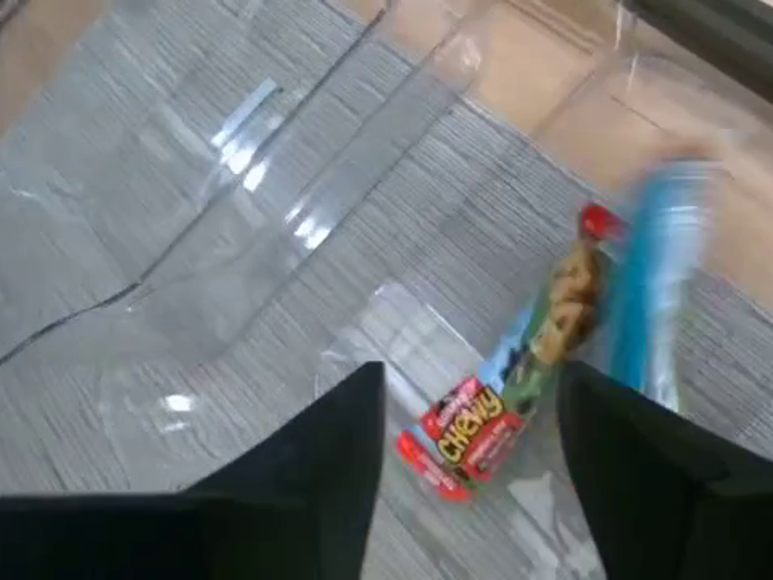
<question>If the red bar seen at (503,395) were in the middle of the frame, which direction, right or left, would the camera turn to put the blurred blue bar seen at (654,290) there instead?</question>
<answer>right</answer>
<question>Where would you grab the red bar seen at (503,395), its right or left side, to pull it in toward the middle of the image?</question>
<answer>left</answer>
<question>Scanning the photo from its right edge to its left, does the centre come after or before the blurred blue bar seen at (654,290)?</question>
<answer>after</answer>
